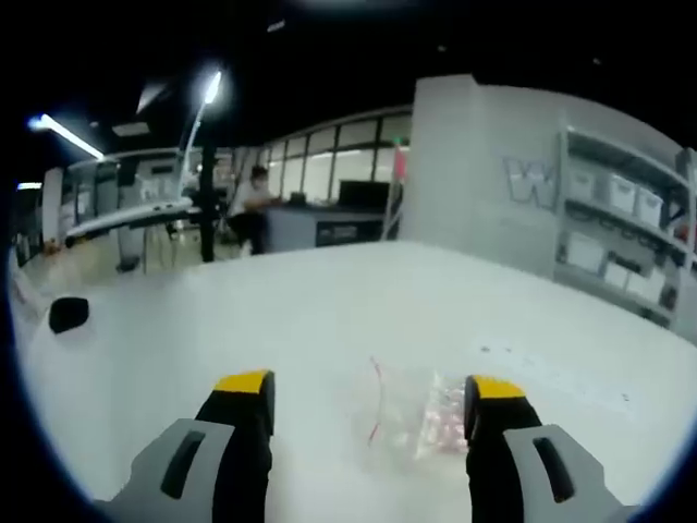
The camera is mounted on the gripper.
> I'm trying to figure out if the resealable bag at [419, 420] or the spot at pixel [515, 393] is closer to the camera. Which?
spot at pixel [515, 393]
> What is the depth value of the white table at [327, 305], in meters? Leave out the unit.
0.320
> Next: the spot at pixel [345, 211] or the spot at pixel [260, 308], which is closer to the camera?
spot at pixel [260, 308]
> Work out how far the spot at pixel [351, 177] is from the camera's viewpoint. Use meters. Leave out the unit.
3.704
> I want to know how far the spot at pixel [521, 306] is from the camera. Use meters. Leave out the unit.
0.390
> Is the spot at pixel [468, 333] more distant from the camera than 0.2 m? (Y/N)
Y
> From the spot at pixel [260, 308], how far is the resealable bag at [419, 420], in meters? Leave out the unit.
0.233
